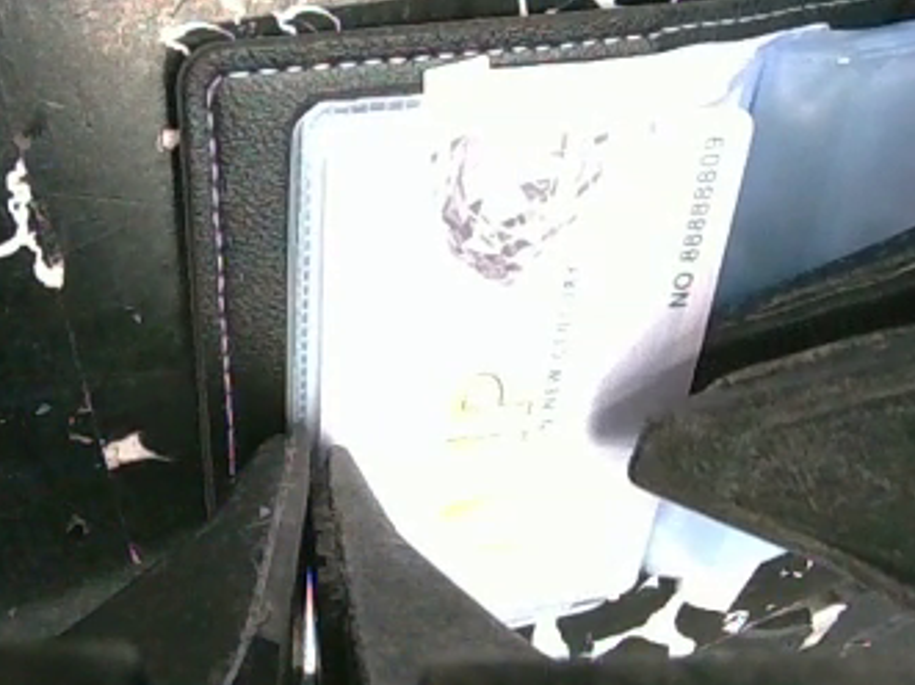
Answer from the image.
Camera view: the white credit card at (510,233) left or right of the gripper?
(A) right (B) left
A
would 0.036 m of forward travel leave the gripper short of the white credit card
(A) No (B) Yes
A
